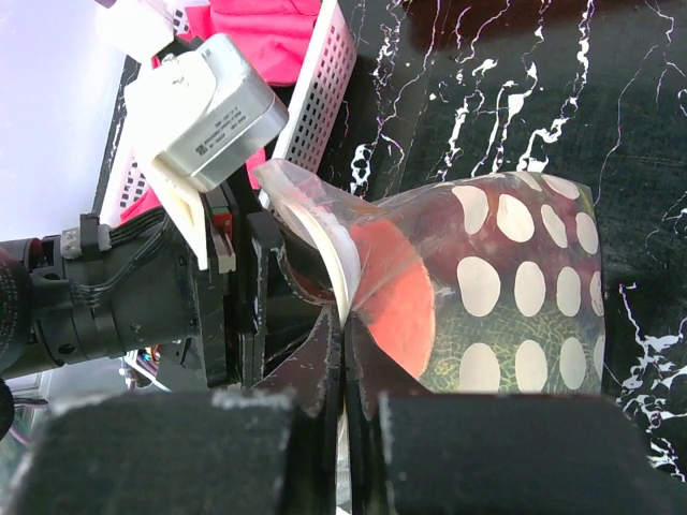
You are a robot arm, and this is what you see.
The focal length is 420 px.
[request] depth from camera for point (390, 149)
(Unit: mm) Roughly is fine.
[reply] 429
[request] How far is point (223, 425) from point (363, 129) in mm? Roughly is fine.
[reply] 442
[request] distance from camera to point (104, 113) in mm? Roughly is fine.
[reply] 763
